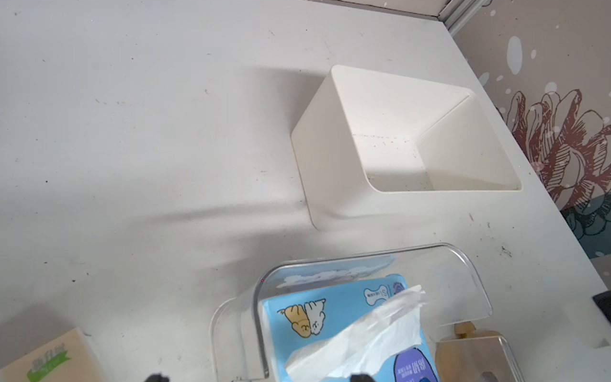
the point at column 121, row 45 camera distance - 32.4 centimetres.
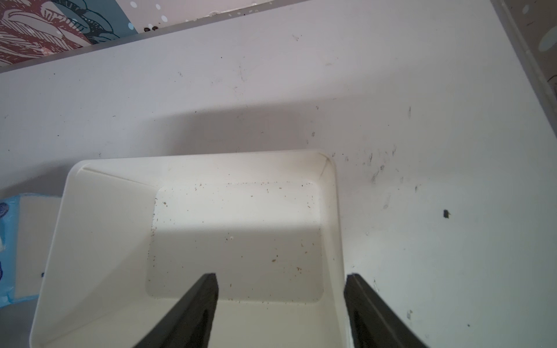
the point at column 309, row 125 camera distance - 24.5 centimetres.
